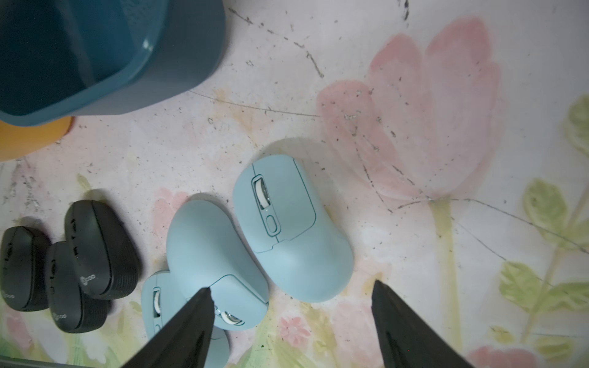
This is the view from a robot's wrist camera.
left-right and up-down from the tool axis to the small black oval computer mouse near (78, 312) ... left: 8.6 inches and down: 4.6 inches
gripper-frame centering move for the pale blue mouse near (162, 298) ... left: 4.4 inches and down: 3.0 inches
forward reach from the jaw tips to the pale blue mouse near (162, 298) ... 2.1 inches
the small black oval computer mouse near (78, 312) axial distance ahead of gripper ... 2.7 inches
